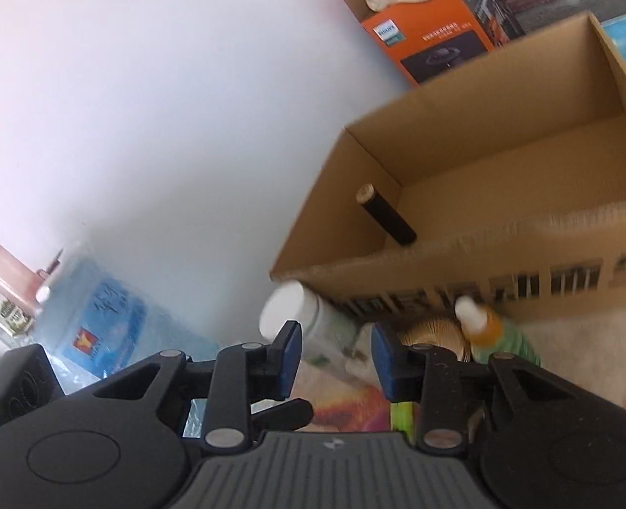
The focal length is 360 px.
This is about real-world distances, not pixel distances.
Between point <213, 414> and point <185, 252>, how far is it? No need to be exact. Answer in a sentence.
Between point <185, 252> and point <213, 414>, the distance is 89 cm.

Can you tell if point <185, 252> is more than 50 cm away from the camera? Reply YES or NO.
YES

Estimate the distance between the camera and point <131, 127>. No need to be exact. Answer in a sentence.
The estimated depth of point <131, 127> from the camera is 83 cm.

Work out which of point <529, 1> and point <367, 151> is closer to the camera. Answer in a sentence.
Checking point <529, 1> against point <367, 151>, the one with less depth is point <367, 151>.

